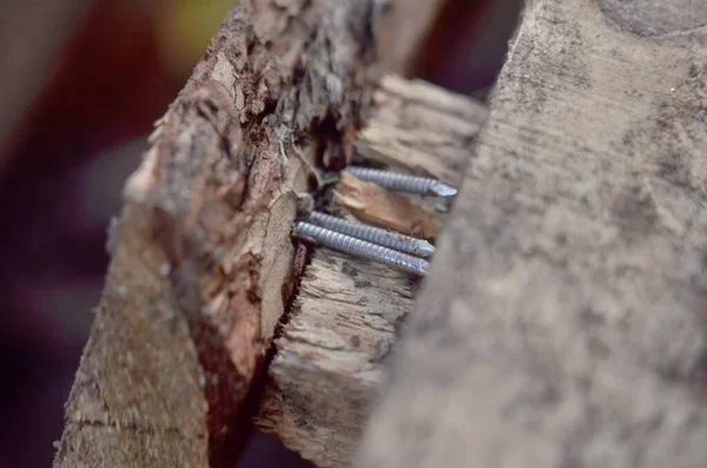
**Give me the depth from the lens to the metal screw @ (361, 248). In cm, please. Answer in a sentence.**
The z-distance from the camera to the metal screw @ (361, 248) is 22.3 centimetres.

